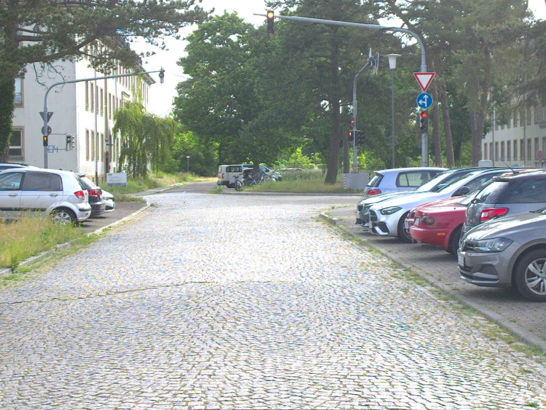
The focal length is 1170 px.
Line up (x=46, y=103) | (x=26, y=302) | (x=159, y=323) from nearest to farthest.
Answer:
(x=159, y=323)
(x=26, y=302)
(x=46, y=103)

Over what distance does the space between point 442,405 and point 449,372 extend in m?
1.29

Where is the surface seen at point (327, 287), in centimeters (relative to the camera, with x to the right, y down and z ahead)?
(69, 104, 1484)

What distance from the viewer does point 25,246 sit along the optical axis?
65.6 ft

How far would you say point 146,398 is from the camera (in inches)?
303

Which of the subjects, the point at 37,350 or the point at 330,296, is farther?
the point at 330,296

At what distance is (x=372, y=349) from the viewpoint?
9.88 metres

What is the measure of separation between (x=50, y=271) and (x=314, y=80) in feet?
174

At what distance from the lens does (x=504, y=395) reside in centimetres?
789

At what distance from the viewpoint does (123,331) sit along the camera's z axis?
35.4 feet

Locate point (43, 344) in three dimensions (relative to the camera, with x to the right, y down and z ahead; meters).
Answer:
(-2.00, 1.20, 10.15)

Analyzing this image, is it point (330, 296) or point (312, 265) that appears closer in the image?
point (330, 296)

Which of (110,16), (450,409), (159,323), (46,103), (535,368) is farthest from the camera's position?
(46,103)

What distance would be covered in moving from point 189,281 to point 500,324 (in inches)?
186

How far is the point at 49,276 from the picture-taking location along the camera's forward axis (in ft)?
55.8

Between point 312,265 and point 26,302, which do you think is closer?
point 26,302

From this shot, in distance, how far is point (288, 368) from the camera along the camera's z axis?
872 centimetres

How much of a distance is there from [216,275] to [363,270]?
2.37 metres

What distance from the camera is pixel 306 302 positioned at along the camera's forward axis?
13229 mm

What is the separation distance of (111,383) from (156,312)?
4.03 metres

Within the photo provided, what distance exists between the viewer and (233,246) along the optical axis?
21.7m

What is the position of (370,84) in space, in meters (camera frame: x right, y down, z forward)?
(5.66, -6.96, 68.29)

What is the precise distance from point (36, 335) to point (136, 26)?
35.4m
